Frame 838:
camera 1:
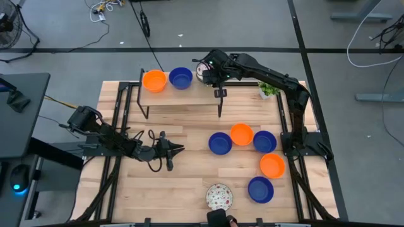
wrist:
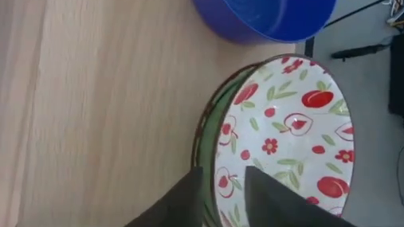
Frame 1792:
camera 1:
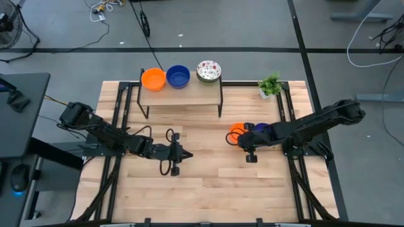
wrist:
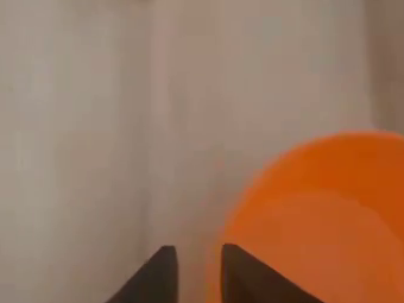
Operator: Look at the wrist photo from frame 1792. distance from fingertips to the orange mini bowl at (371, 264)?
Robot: Roughly 9.7 cm.
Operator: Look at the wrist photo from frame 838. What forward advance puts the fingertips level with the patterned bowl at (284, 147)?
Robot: Roughly 7.2 cm.
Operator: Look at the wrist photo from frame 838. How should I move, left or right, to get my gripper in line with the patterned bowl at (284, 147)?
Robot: Right.
